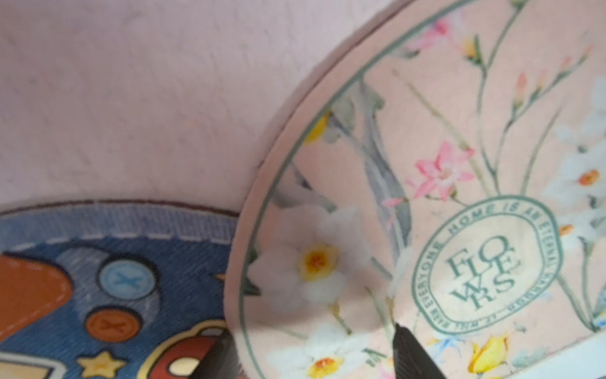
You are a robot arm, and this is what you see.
Input: Please tell me whether the pale flower coaster seen at (485, 174) or the spot at pixel (9, 38) is farther from the camera.
Output: pale flower coaster seen at (485, 174)
Input: Straight-line distance, the pale flower coaster seen at (485, 174) to the spot at pixel (9, 38), in centimeters?
Output: 11
Input: What's the depth to the blue cartoon coaster seen at (24, 294), in centimeters?
Output: 8
Input: Judging from the image, how far is the blue cartoon coaster seen at (24, 294) from the spot at pixel (215, 312), in centimeters?
Output: 5
Input: Check: the spot at pixel (492, 193) nearer than 20 cm to camera?
Output: yep
Input: How long would a straight line from the spot at pixel (509, 125) to the spot at pixel (406, 233) be, in centimeters?
Output: 4
